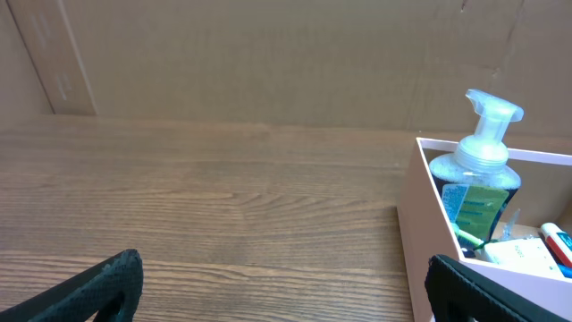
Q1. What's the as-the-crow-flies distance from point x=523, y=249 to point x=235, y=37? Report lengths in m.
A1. Around 0.506 meters.

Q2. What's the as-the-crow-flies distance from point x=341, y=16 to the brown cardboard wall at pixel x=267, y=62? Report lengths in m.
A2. Around 0.153 meters.

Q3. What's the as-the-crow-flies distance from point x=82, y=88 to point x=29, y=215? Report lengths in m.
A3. Around 0.328 meters.

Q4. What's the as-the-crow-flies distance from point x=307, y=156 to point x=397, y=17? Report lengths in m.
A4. Around 0.290 meters.

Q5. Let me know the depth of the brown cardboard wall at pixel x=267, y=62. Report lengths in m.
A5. The depth is 0.546 meters.

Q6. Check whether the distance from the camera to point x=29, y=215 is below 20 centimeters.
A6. no

